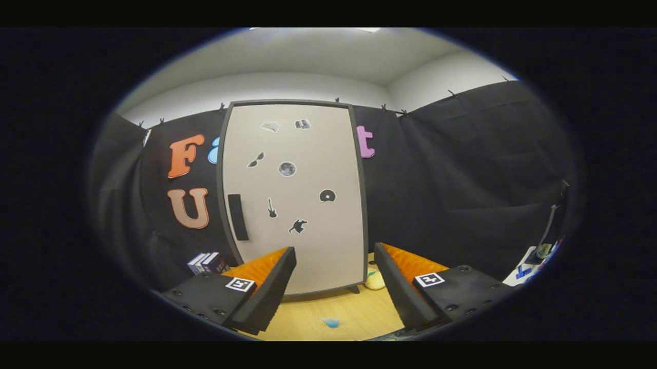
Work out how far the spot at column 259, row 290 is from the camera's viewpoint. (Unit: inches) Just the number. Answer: 2.9
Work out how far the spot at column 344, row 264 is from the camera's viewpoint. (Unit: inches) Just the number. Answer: 17.8
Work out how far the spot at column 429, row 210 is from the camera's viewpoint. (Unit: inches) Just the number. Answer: 44.0
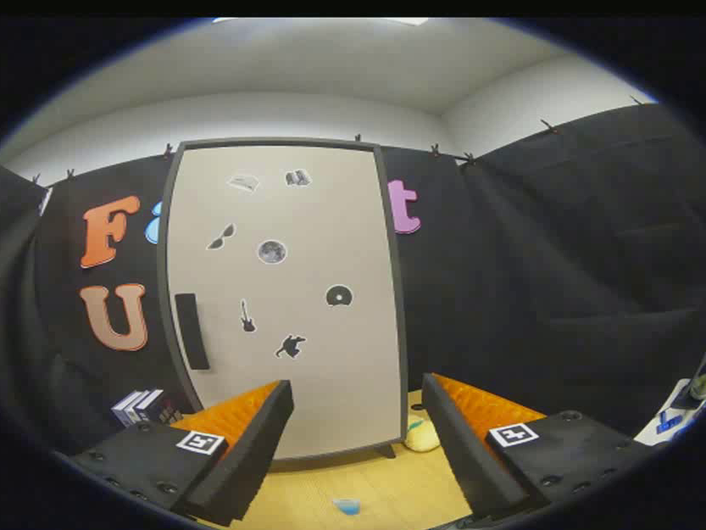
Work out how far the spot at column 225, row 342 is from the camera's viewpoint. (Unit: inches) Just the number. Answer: 14.2
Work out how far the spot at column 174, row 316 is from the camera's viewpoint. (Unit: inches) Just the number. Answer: 13.5
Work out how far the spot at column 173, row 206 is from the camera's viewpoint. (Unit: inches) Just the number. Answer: 14.3
